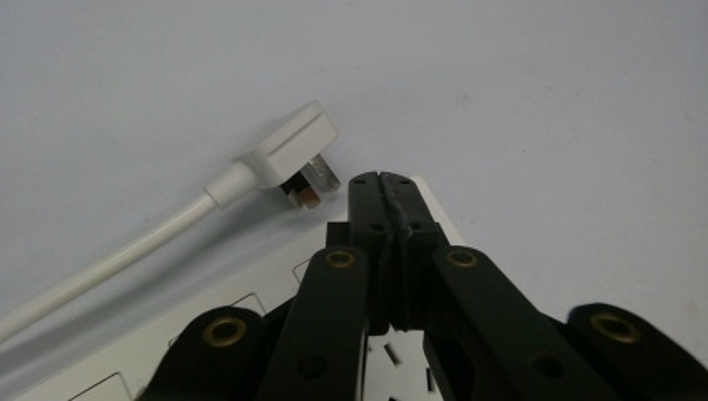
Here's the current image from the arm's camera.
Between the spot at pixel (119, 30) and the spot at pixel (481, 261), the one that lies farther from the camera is the spot at pixel (119, 30).
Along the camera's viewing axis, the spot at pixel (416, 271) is 7.9 cm out.
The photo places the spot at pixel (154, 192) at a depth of 14.9 cm.
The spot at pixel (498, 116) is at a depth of 19.4 cm.
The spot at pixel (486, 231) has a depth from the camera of 17.3 cm.
